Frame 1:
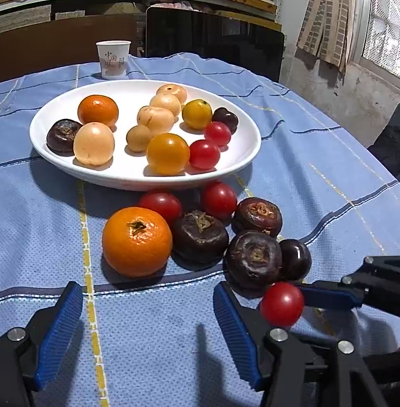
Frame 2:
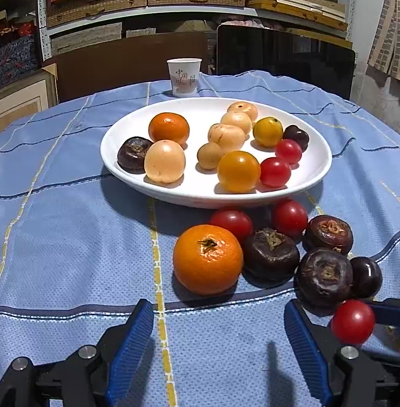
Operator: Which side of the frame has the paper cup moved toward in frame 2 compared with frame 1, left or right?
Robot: Right
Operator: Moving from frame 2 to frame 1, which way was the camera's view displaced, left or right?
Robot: Right
